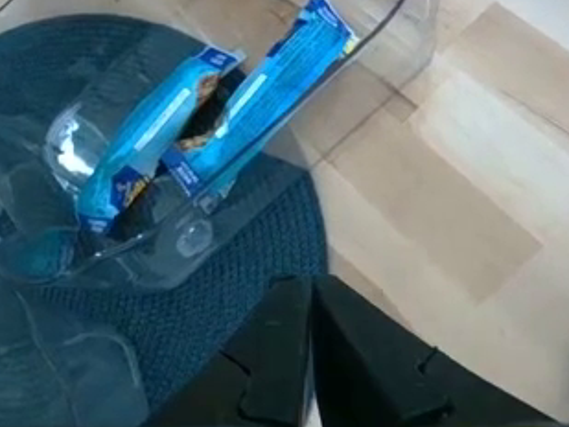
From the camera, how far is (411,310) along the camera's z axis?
0.30 m

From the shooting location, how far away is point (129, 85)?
1.255 ft

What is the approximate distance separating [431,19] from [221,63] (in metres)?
0.12

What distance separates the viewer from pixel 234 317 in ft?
1.06

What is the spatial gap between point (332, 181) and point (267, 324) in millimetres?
254

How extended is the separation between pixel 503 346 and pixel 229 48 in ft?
0.76

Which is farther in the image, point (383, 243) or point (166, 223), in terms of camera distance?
point (166, 223)

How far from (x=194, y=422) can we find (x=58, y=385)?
315 millimetres

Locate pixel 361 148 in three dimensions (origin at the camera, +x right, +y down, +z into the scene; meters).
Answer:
(0.042, -0.036, 0.334)

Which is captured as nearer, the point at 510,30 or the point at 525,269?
the point at 525,269

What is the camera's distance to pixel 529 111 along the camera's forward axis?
316mm

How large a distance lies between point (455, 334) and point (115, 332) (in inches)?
7.26

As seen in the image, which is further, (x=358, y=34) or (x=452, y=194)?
(x=358, y=34)

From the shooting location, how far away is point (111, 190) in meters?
0.33

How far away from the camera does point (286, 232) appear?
1.077ft

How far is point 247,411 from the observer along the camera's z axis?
61 mm

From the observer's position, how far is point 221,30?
0.38 metres

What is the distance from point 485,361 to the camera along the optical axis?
28.9 cm

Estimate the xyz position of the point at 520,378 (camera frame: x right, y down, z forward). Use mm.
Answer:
(109, 77, 283)

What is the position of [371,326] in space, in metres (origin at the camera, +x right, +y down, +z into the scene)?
(0.012, 0.016, 0.084)

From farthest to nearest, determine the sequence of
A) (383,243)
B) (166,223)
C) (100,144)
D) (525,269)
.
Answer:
(100,144) → (166,223) → (383,243) → (525,269)

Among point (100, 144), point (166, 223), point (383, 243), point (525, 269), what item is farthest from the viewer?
point (100, 144)

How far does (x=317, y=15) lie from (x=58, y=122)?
18.3 cm
